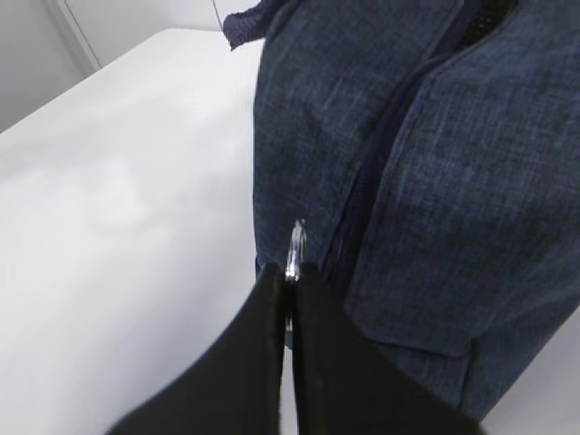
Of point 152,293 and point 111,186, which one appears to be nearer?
point 152,293

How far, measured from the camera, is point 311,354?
0.08 meters

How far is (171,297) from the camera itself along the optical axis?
1.122 feet

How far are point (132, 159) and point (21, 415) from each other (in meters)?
0.29

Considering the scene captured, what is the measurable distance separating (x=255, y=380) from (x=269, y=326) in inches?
0.71

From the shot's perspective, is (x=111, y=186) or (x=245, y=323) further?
(x=111, y=186)

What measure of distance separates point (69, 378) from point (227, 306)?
0.12 meters

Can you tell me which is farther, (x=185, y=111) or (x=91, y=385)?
(x=185, y=111)

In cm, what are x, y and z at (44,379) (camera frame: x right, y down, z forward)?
(-17.5, 12.6, 31.8)

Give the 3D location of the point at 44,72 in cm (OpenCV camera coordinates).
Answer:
(-45.7, -23.8, 83.0)

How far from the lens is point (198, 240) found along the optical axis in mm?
382

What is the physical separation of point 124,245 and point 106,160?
16.5 centimetres

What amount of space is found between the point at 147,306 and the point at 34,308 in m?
0.11

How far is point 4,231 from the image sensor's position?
0.47 meters

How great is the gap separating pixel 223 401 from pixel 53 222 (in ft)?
1.50

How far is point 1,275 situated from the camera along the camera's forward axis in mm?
415

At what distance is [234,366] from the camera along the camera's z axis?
74 mm

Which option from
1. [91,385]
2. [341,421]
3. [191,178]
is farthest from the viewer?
[191,178]

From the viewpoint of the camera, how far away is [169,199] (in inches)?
17.11

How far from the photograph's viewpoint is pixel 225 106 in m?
0.55

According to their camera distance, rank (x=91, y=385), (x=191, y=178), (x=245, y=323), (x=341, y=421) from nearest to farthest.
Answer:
(x=341, y=421)
(x=245, y=323)
(x=91, y=385)
(x=191, y=178)

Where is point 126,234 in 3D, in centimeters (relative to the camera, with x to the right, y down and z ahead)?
(-15.3, 3.0, 41.2)

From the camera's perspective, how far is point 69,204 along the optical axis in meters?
0.48
